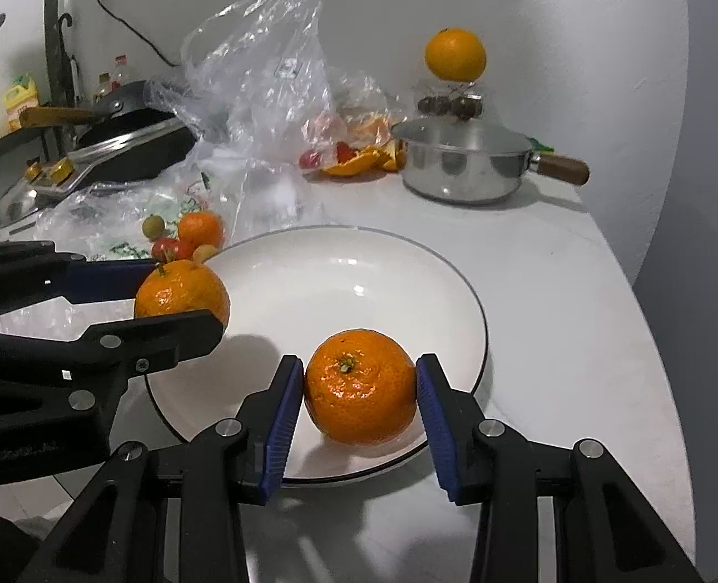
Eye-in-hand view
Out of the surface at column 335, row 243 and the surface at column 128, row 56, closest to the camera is the surface at column 335, row 243.
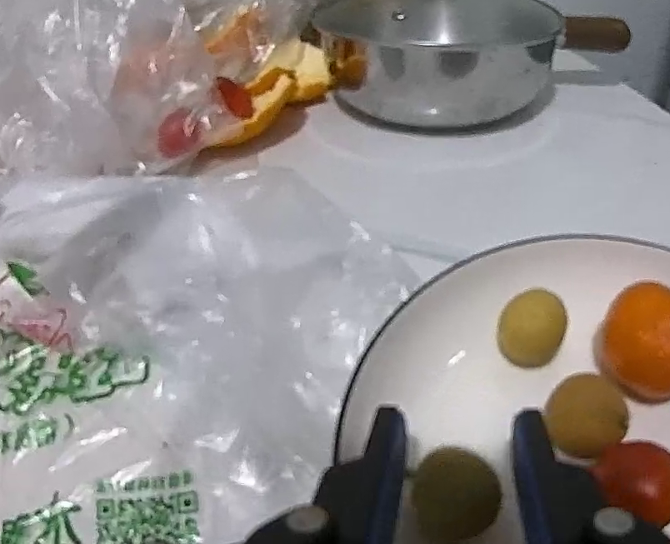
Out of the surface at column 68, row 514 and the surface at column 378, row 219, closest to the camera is the surface at column 68, row 514.
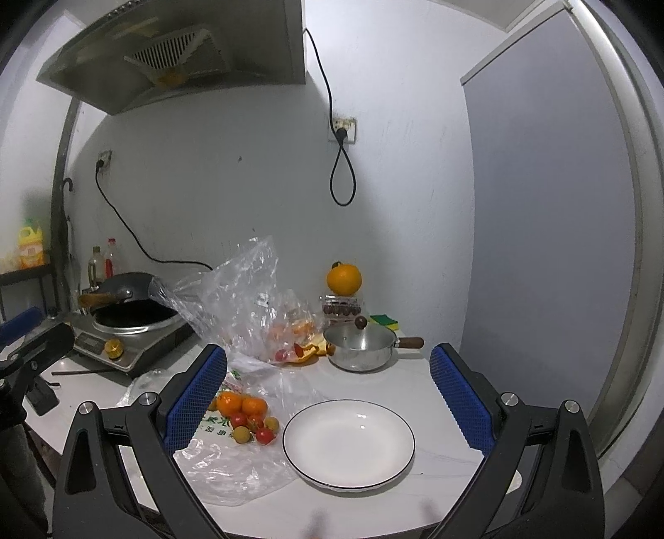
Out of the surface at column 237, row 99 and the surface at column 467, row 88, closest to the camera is the surface at column 467, row 88.
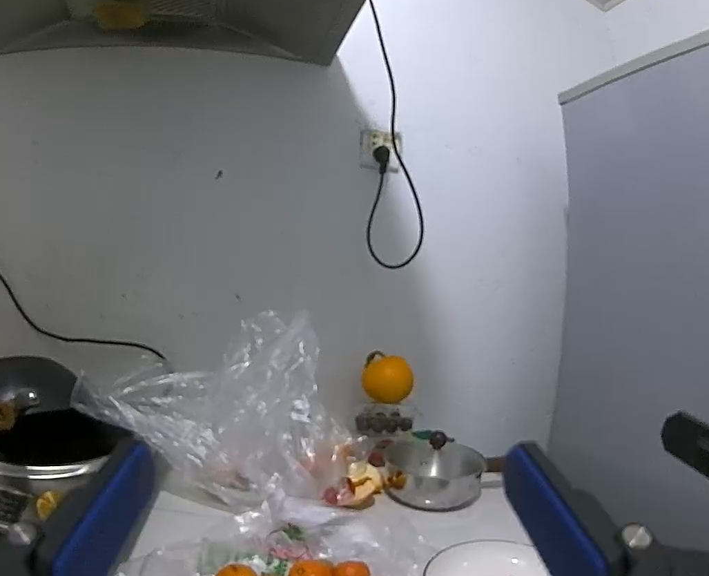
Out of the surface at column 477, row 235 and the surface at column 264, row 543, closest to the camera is the surface at column 264, row 543.
